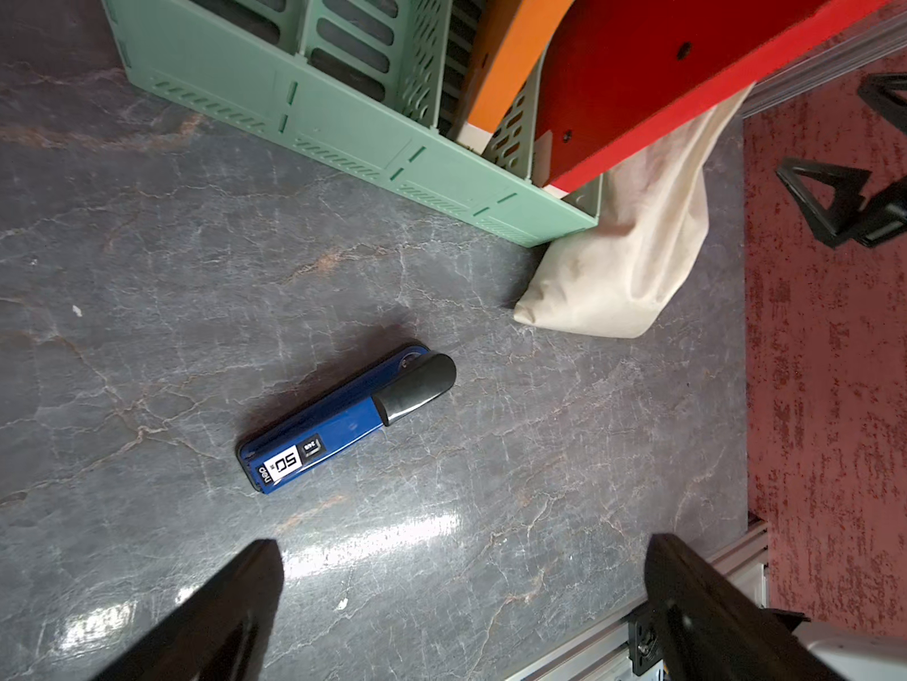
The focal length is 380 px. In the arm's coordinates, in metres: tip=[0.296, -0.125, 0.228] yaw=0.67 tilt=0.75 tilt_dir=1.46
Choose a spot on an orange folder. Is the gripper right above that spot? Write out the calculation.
Orange folder: pixel (518, 26)
Going straight down, the gripper lands at: (312, 434)
Error right in the image ≈ 0.065 m
Error up in the image ≈ 0.190 m
Image right, in the arm's axes = (cos(yaw), sin(yaw)) = (cos(0.67), sin(0.67)) = (0.784, 0.621)
Image up, in the arm's axes = (-sin(yaw), cos(yaw)) = (-0.621, 0.784)
Move = error right × image right + error up × image up = 0.065 × (0.784, 0.621) + 0.190 × (-0.621, 0.784) = (-0.067, 0.189) m
Goal = tip + move = (0.296, -0.125) + (-0.067, 0.189) = (0.229, 0.064) m
Distance to move = √((-0.067)² + 0.189²) = 0.201 m
Lined up (within 0.02 m)? 0.201 ≥ 0.02, so no
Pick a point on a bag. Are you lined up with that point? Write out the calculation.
Bag: pixel (613, 273)
Going straight down, the gripper lands at: (312, 434)
Error right in the image ≈ 0.234 m
Error up in the image ≈ 0.112 m
Image right, in the arm's axes = (cos(yaw), sin(yaw)) = (cos(0.67), sin(0.67)) = (0.784, 0.621)
Image up, in the arm's axes = (-sin(yaw), cos(yaw)) = (-0.621, 0.784)
Move = error right × image right + error up × image up = 0.234 × (0.784, 0.621) + 0.112 × (-0.621, 0.784) = (0.114, 0.233) m
Goal = tip + move = (0.296, -0.125) + (0.114, 0.233) = (0.410, 0.108) m
Distance to move = √(0.114² + 0.233²) = 0.259 m
Lined up (within 0.02 m)? 0.259 ≥ 0.02, so no
